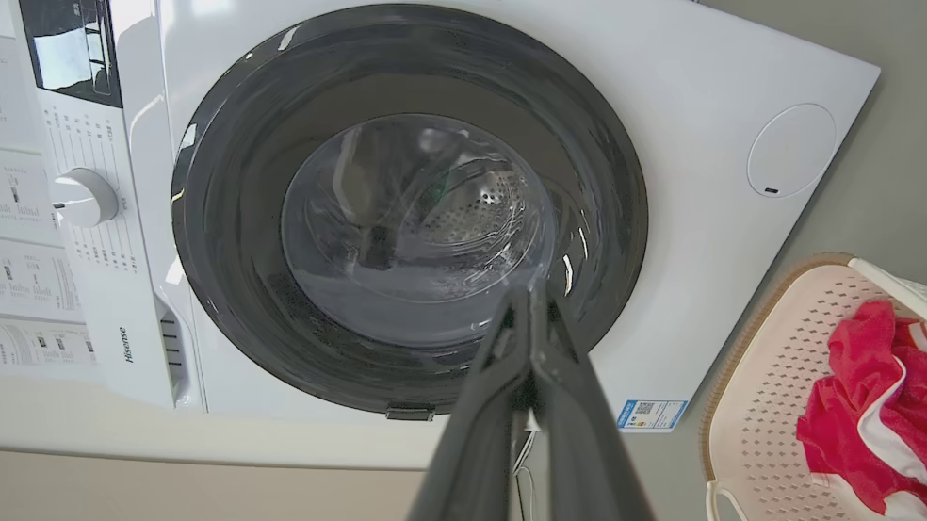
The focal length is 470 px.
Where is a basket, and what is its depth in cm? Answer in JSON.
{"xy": [801, 518], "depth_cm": 45.9}
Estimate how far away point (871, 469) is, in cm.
43.0
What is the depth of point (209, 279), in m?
0.48
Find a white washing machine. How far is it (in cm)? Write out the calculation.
Pixel: (382, 118)
Endpoints: (43, 136), (819, 178)
Size in pixels = √((819 - 43)² + (178 - 136)²) = 777 px
True size ≈ 79.2 cm
Distance from the camera = focal length × true size / size in pixels = 470 × 79.2 / 777 = 47.9 cm
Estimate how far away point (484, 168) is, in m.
0.51
